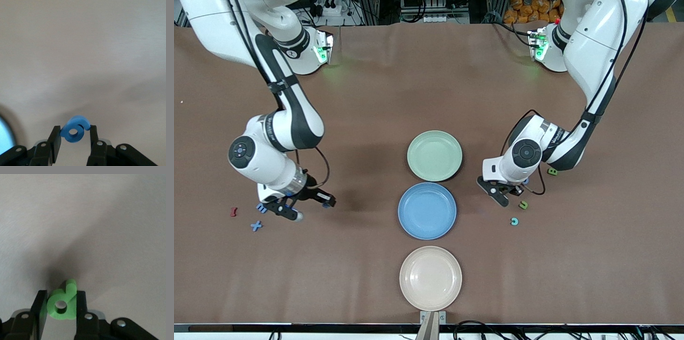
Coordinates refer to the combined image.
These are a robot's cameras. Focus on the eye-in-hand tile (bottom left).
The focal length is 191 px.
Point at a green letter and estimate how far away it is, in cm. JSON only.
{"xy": [62, 299], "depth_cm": 15.2}
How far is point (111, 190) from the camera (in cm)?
14.5
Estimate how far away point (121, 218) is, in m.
0.15
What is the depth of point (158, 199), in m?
0.15
